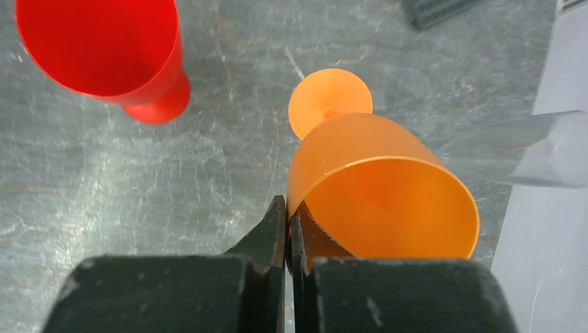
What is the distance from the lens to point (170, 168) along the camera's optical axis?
1.080ft

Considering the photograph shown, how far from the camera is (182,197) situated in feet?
1.091

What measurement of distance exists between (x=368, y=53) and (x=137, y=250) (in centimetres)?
36.5

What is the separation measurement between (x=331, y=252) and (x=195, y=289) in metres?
0.053

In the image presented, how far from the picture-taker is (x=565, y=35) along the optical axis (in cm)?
49.3

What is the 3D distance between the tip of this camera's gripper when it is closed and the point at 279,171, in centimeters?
21.3

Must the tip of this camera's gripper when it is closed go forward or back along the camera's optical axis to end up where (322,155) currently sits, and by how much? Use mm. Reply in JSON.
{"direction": "back", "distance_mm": 27}

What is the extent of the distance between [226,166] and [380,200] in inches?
8.48

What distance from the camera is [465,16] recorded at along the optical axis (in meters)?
0.434

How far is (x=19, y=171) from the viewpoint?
0.293 metres

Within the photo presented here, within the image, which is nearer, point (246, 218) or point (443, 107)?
point (246, 218)

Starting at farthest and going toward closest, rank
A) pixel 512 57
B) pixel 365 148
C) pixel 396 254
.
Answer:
1. pixel 512 57
2. pixel 396 254
3. pixel 365 148

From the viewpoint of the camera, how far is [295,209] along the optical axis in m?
0.114

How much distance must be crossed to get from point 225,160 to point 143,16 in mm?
169

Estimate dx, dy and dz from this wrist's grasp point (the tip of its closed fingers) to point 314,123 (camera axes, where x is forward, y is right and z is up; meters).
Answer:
(0.113, 0.021, 0.056)

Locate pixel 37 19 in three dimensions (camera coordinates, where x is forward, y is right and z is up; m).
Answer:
(0.165, -0.141, 0.082)

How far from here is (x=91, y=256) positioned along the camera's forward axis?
31.6 centimetres

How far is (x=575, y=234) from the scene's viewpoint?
402mm

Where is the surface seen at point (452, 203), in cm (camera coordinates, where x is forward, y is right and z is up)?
(13.4, 7.2, -1.6)

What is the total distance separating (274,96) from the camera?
0.360m

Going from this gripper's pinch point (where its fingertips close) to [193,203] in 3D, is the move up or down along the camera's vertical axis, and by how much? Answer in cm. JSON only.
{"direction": "down", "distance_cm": 2.4}

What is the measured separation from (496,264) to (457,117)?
0.236 m

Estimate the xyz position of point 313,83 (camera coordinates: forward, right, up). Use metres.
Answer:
(0.253, 0.017, 0.071)

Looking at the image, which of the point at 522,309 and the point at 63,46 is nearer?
the point at 63,46

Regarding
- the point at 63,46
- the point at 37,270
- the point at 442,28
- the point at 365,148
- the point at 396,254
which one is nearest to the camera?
the point at 365,148

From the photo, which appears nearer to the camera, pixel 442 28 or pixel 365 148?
pixel 365 148

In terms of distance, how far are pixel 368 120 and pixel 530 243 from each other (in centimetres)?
46.8
